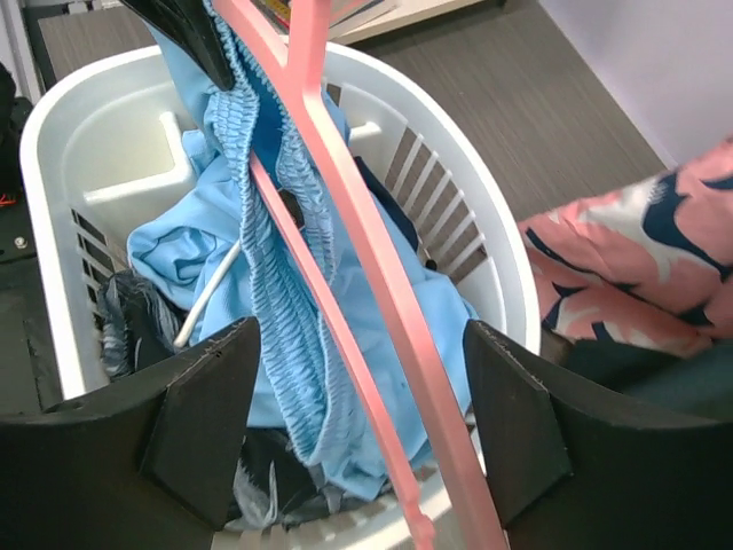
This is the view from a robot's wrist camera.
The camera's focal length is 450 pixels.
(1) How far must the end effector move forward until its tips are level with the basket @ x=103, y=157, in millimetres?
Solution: 239 mm
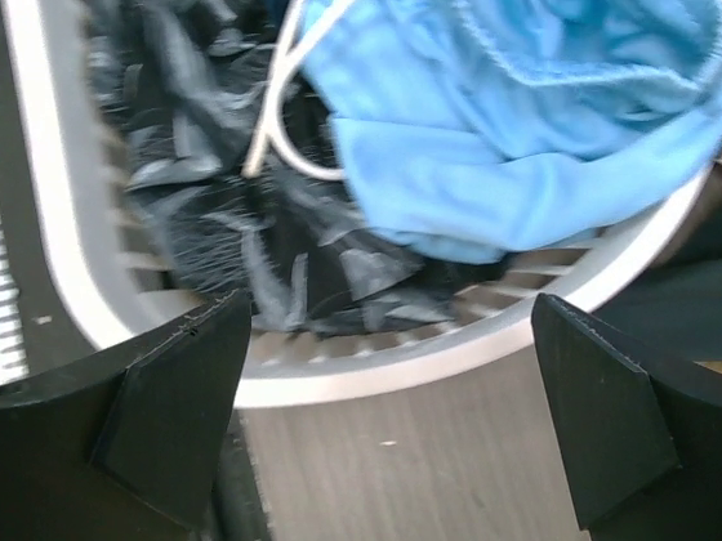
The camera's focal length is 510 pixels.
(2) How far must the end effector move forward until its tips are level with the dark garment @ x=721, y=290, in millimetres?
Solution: 57 mm
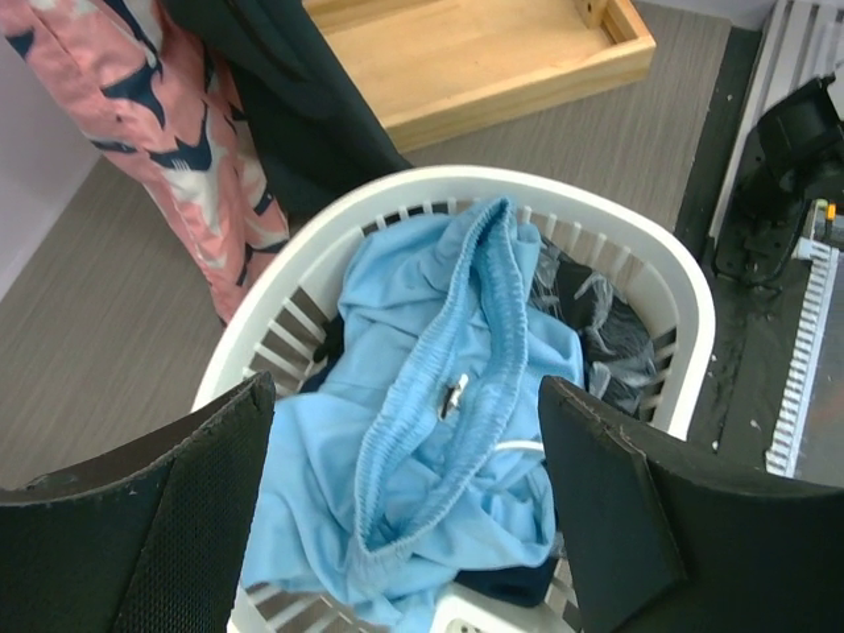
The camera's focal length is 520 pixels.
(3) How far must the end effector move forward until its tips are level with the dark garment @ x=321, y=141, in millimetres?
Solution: 391 mm
